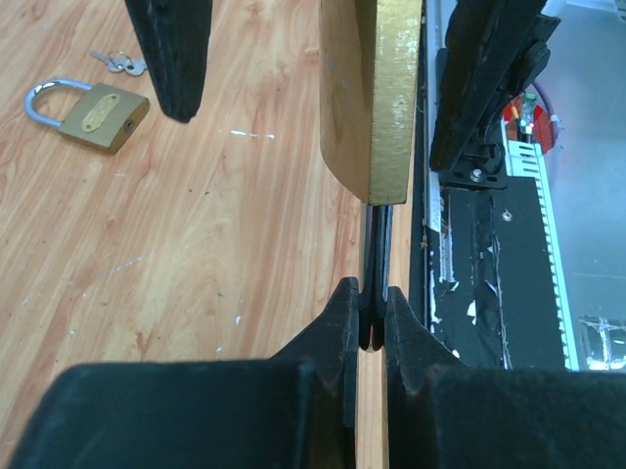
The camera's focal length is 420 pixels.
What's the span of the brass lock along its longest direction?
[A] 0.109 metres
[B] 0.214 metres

[A]

